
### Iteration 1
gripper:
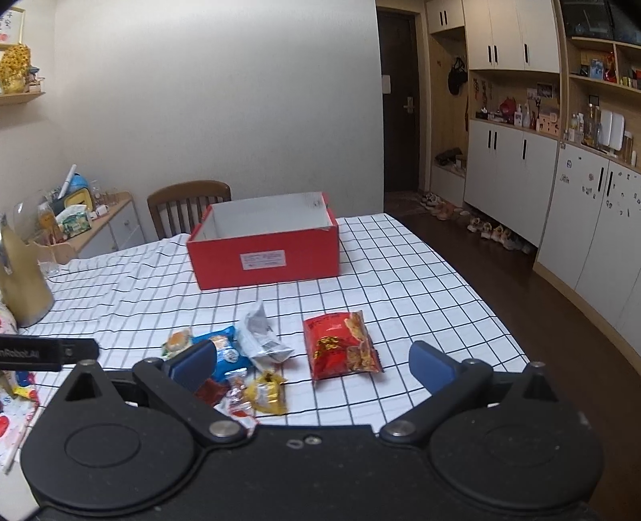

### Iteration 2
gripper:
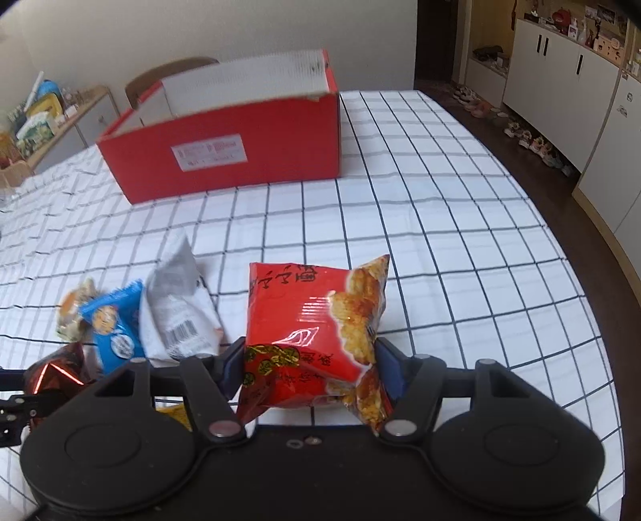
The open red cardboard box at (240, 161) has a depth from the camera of 1.0 feet.
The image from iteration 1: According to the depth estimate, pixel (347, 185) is 4.8 feet from the camera.
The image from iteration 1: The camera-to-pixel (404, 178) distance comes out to 10.4 feet.
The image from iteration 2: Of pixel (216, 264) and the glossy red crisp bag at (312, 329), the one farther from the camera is pixel (216, 264).
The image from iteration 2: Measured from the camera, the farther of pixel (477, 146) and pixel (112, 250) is pixel (477, 146).
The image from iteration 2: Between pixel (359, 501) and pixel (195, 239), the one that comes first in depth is pixel (359, 501).
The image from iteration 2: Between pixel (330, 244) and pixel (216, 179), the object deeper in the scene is pixel (216, 179).
